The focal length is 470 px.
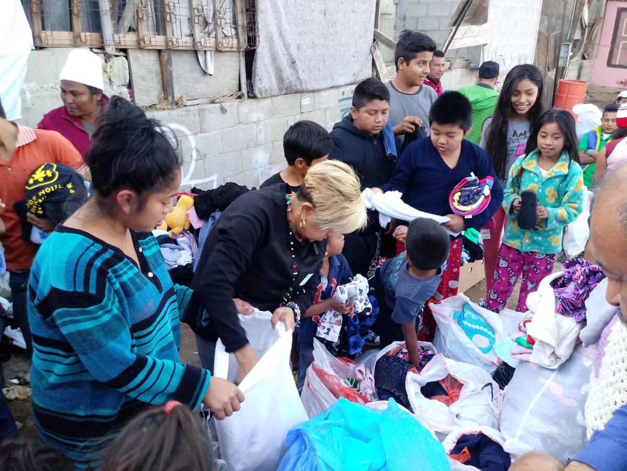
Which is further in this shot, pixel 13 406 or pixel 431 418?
pixel 13 406

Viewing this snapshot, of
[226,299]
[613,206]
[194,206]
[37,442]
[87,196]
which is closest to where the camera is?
[613,206]

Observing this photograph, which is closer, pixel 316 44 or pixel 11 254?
pixel 11 254

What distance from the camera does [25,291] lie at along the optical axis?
2543 mm

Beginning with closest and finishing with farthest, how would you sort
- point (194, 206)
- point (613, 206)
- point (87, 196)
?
point (613, 206)
point (87, 196)
point (194, 206)

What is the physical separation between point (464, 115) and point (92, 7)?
2.79 metres

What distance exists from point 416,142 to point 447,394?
1.55 m

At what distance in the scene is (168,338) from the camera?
1464 mm

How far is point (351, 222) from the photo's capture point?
1783 millimetres

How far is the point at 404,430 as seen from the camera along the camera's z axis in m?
1.53

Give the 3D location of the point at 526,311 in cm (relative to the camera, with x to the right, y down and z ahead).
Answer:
(153, 54, 341)

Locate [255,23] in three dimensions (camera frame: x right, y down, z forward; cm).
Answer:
(-56, -203, 456)

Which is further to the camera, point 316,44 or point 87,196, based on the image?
point 316,44

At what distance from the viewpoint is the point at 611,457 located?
1.02 m

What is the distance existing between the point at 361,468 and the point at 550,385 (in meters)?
0.97

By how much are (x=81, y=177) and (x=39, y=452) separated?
1.39 m

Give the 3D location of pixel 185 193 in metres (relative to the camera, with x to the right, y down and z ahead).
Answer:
(-1.01, -0.33, 3.73)

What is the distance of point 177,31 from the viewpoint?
4055mm

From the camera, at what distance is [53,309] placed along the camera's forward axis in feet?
3.81

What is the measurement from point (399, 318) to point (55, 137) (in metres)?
2.01

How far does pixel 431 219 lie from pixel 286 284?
106 cm

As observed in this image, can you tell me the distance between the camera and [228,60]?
4.55m

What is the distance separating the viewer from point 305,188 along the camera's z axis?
5.91ft
